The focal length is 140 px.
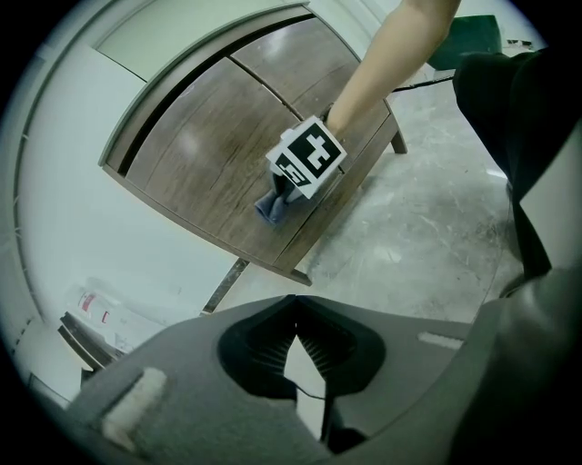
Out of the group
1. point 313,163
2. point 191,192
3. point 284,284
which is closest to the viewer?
point 313,163

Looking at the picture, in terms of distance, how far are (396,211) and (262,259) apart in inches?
19.85

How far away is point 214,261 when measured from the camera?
0.936 meters

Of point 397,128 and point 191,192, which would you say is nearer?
point 191,192

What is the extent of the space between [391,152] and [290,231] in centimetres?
69.9

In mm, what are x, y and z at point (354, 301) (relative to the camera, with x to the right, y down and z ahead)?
(202, 233, 394)

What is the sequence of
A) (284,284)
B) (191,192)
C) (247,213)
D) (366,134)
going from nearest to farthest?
(191,192) → (247,213) → (366,134) → (284,284)

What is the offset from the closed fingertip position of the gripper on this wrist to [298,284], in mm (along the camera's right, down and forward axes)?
(24, 198, 487)

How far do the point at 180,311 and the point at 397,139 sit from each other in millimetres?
1958

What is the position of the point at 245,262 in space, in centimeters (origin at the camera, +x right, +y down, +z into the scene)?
(-36.8, 25.6, 103.5)

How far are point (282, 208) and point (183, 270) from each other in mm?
1011

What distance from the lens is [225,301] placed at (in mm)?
1024

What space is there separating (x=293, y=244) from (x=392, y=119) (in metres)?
0.655

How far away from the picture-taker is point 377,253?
0.418 m

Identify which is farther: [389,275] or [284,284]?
[284,284]

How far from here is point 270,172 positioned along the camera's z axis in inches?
11.06

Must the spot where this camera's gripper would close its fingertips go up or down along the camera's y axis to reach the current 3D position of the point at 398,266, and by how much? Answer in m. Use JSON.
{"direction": "down", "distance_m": 0.059}

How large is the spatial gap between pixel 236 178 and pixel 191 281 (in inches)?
41.07

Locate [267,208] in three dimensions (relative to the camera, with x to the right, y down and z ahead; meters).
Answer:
(-0.058, -0.052, 0.328)

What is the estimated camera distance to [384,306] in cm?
32.0

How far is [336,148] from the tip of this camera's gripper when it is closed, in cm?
17.1

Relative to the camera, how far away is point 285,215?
35.5 cm

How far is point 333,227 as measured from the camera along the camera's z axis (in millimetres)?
632

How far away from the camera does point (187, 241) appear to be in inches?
31.68

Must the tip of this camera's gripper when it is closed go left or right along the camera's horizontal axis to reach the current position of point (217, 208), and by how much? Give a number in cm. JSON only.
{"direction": "left", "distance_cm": 18.7}

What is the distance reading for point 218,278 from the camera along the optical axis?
0.998m

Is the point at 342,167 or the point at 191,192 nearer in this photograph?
the point at 191,192
